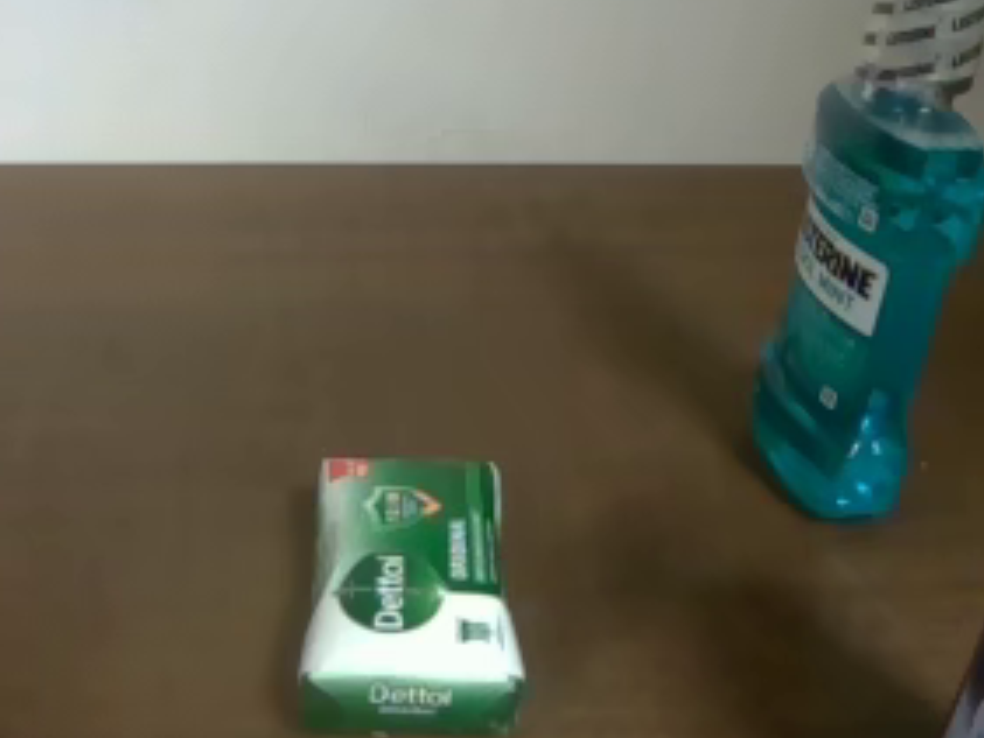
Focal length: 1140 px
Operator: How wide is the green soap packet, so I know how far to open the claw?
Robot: About 0.05 m, judging by the image.
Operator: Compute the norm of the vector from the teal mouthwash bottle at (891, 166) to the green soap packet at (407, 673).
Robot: It comes to 0.20 m.
